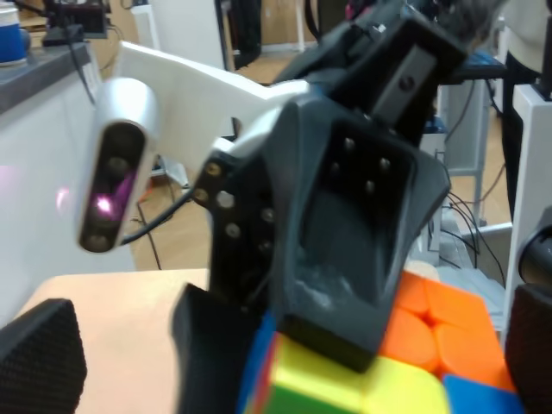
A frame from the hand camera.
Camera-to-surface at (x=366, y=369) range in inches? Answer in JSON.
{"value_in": 4.2}

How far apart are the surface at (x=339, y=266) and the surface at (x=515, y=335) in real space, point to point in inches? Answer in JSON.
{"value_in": 1.6}

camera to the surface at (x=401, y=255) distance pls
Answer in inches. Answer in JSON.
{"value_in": 5.1}

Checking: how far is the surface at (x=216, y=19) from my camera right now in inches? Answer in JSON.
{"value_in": 98.0}

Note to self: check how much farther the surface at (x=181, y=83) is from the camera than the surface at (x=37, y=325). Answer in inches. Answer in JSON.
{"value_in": 4.6}

